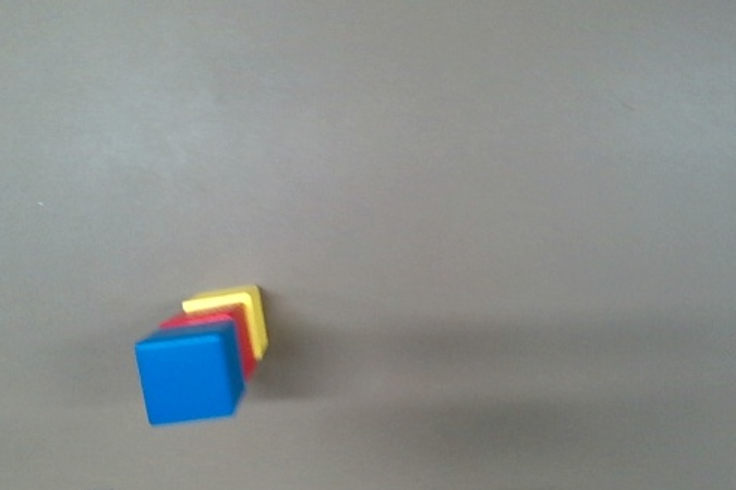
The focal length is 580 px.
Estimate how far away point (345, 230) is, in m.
0.461
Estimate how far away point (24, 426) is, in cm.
48.9
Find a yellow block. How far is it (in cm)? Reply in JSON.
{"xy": [245, 295], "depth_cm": 42.3}
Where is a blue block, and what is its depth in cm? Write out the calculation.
Pixel: (192, 372)
Opposite edges: (140, 379), (239, 366)
Size in the image = sqrt((239 - 140)^2 + (379 - 366)^2) = 100 px
Actual size: about 5.6 cm
Distance = focal length * actual size / size in the image = 580 * 5.6 / 100 = 32.5 cm
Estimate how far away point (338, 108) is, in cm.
44.7
